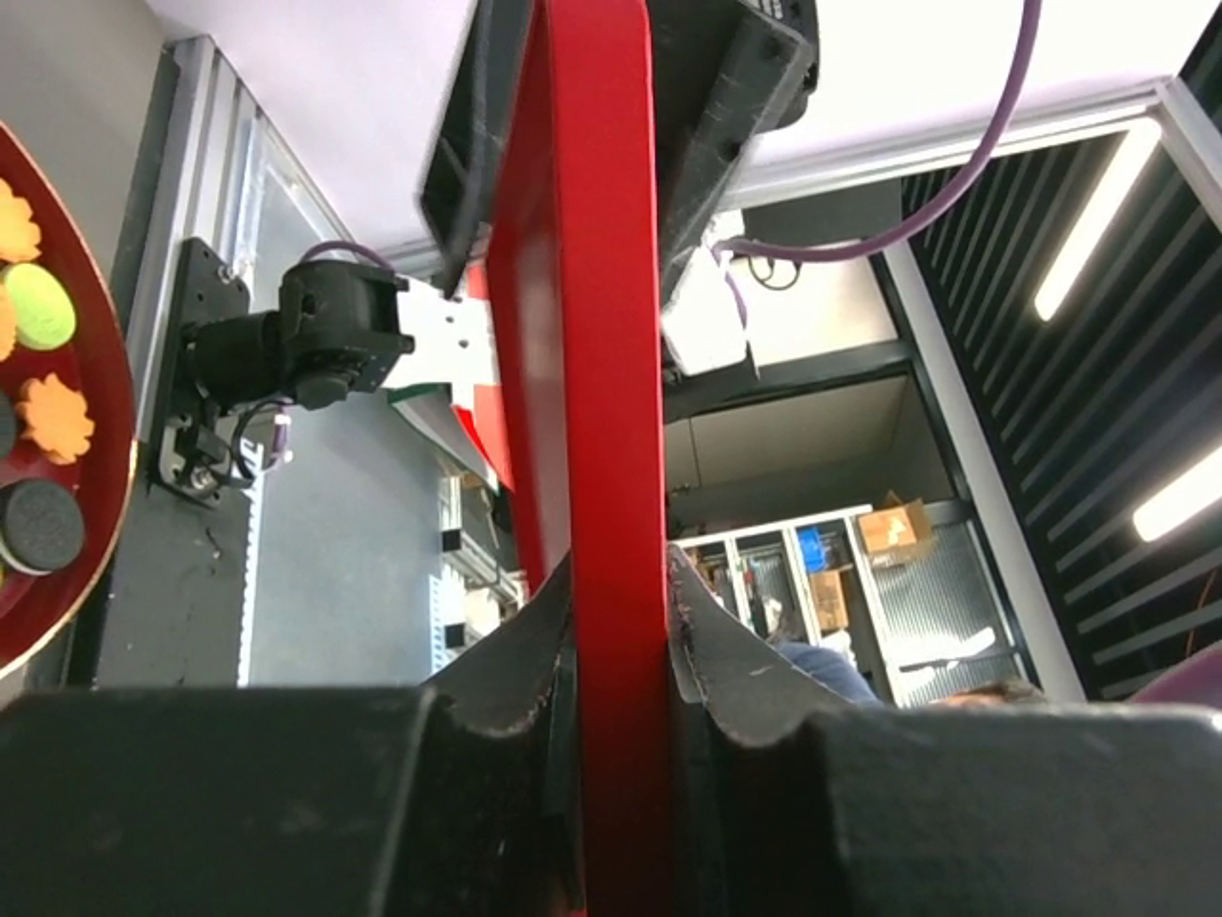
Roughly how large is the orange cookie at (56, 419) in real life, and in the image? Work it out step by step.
Physical span ≈ 4.2 cm
Edges: (24, 390), (88, 447)
Apparent span = √((88 − 24)² + (447 − 390)²) = 86 px
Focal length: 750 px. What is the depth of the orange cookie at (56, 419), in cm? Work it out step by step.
Depth = focal length × physical span / apparent span = 750 × 4.2 / 86 = 36.6 cm
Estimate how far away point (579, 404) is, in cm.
9.1
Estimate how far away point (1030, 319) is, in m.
3.58
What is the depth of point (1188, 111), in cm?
78.7
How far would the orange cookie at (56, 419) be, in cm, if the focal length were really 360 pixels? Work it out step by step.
Depth = focal length × physical span / apparent span = 360 × 4.2 / 86 = 17.6 cm
